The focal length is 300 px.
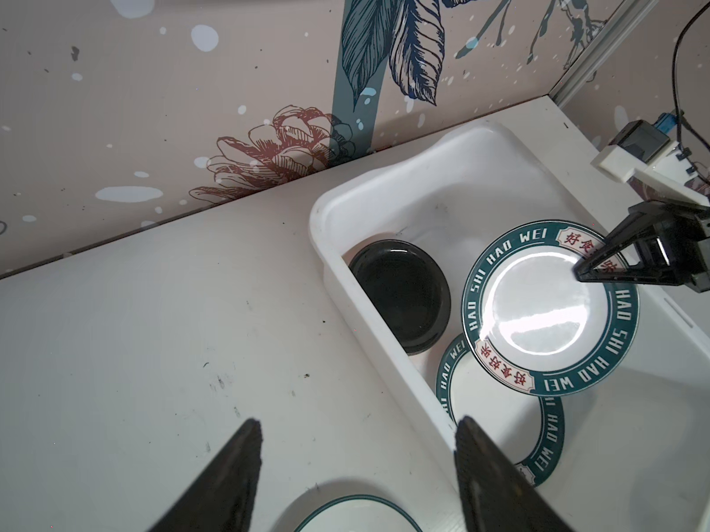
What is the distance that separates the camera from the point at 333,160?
0.517m

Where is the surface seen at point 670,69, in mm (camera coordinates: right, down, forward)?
(623, -363, 576)

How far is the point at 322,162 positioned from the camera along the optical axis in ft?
1.668

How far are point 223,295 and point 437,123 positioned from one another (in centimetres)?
50.1

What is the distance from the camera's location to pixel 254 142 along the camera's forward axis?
0.406 metres

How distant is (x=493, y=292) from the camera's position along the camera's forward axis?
1.094ft

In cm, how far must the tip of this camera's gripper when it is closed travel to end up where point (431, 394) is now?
17.2

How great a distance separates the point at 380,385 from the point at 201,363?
0.710 feet

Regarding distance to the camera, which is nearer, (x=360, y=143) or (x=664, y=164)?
(x=664, y=164)

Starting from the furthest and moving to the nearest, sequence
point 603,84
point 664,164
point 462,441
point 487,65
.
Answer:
point 603,84
point 487,65
point 664,164
point 462,441

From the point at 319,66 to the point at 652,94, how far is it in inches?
28.22

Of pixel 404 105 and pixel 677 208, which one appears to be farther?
pixel 404 105

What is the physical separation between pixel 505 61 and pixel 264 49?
0.476 meters

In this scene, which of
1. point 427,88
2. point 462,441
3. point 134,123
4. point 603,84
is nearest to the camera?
point 462,441

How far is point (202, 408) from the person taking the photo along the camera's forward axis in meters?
0.336

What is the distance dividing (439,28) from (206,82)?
324 mm

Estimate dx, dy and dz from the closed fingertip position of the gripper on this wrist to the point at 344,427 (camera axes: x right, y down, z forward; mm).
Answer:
(-13, 129, 262)

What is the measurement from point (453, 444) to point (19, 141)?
1.456 ft

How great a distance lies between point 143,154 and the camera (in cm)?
33.8

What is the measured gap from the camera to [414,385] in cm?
24.8

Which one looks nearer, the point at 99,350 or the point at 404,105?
the point at 99,350

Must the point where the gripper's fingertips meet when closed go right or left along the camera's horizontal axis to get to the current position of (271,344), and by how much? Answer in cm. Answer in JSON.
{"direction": "left", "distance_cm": 10.3}

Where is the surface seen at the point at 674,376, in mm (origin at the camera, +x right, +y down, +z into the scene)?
(376, 121, 350)

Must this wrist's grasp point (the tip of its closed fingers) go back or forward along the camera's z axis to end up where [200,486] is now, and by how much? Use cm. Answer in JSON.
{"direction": "back", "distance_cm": 2.6}

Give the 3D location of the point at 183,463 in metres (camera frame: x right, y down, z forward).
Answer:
(-0.176, 0.190, 0.315)

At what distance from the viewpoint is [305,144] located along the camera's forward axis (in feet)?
1.501

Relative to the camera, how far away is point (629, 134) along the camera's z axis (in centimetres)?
27.0
